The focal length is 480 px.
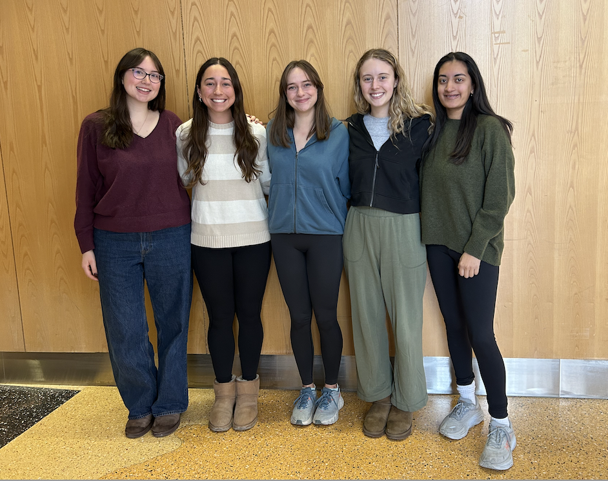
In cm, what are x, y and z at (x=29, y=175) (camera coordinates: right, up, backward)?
(-148, 35, -258)

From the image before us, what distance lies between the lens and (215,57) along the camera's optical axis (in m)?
2.26

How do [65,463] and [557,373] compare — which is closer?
[65,463]

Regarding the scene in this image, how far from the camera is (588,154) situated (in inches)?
88.1

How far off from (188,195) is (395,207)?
98cm

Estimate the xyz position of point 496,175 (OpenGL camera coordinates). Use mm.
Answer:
(745, 251, -1846)

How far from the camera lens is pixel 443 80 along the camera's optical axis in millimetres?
1991

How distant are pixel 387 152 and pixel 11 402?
2.38m

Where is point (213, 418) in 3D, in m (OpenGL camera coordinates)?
(-0.43, -0.85, -2.27)

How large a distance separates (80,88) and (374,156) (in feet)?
5.19

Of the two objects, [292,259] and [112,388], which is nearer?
[292,259]

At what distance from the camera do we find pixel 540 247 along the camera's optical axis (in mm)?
2332

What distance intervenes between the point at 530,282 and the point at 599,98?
2.98 feet

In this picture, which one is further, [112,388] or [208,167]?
[112,388]

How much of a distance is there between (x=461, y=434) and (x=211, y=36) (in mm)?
2217

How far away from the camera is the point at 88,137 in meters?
2.08

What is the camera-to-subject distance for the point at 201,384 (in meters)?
2.69

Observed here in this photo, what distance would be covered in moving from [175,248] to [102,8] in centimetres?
130

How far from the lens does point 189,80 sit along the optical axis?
2420 millimetres

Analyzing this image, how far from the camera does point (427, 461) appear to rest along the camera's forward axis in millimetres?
1965

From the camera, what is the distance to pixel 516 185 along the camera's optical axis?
230cm
